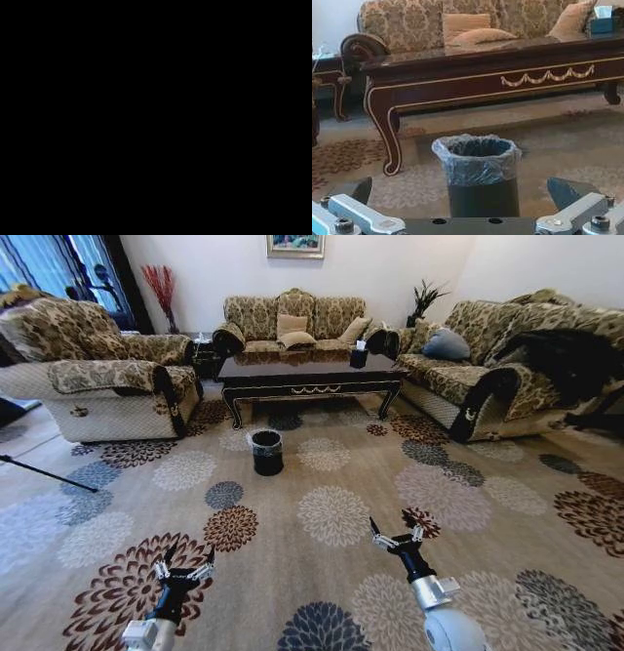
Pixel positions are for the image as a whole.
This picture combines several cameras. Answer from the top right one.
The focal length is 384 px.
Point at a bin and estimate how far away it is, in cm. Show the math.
Location: (476, 174)
Endpoints: (445, 175), (516, 175)
Size in pixels = 516 - 445 = 71 px
Physical size ≈ 20.5 cm
Distance from the camera = focal length × physical size / size in pixels = 384 × 20.5 / 71 = 110.9 cm
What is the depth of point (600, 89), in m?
3.05
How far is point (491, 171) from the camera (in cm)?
106.9
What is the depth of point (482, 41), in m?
2.94
